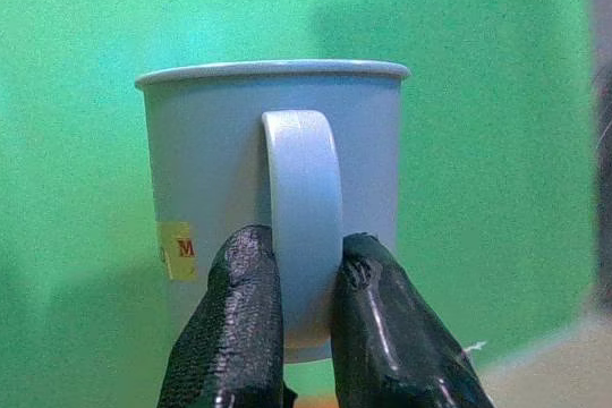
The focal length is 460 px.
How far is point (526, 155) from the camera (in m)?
0.351
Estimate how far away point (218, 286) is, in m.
0.076
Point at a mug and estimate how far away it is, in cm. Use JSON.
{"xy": [282, 144], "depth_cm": 8.7}
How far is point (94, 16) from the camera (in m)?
0.241
